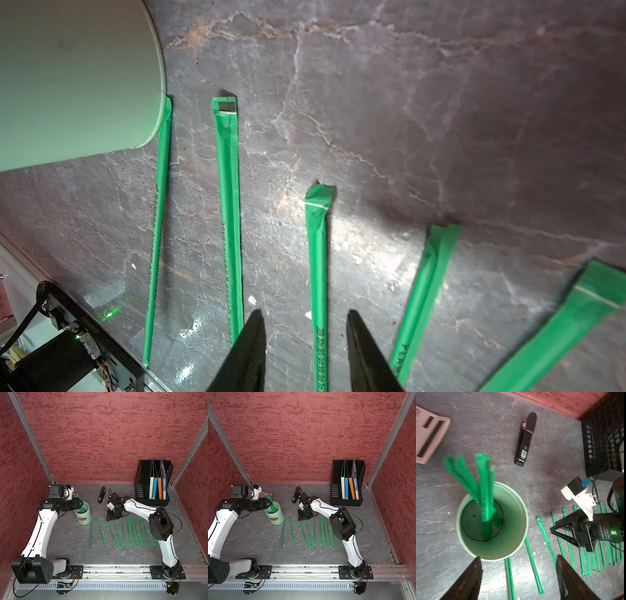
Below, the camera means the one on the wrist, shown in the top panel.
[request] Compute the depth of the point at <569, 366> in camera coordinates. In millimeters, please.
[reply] 107 mm
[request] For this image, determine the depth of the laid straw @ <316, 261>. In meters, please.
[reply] 0.137 m
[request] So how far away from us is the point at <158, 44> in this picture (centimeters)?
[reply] 13.8 cm
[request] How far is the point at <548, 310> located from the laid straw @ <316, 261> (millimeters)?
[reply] 102 mm
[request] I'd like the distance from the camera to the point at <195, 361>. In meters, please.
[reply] 0.244 m
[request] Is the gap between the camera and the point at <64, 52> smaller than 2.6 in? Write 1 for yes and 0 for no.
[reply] 0
